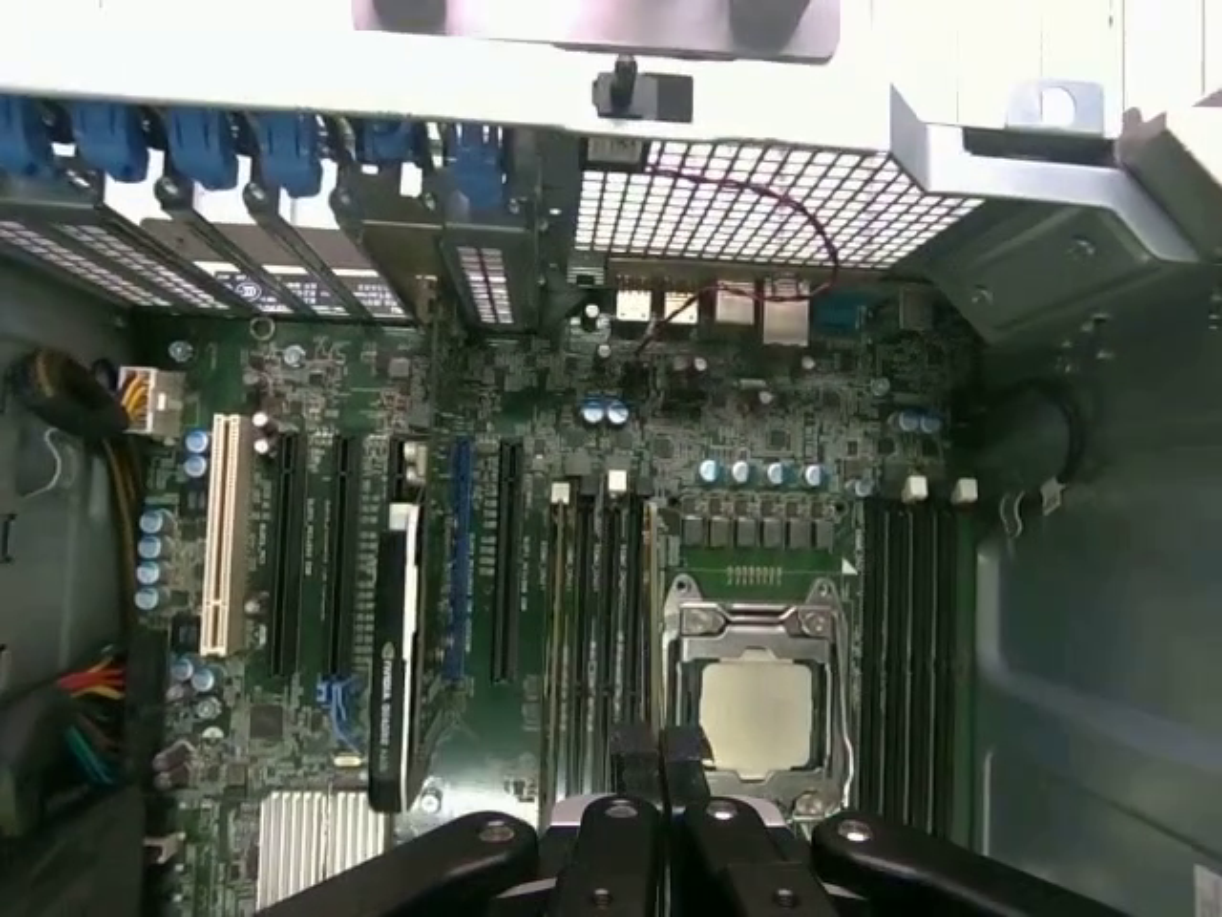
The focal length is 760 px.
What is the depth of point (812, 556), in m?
0.298
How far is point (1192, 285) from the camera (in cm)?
18.5
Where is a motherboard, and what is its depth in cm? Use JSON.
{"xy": [443, 554], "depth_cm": 24.2}
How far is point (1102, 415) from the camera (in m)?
0.237
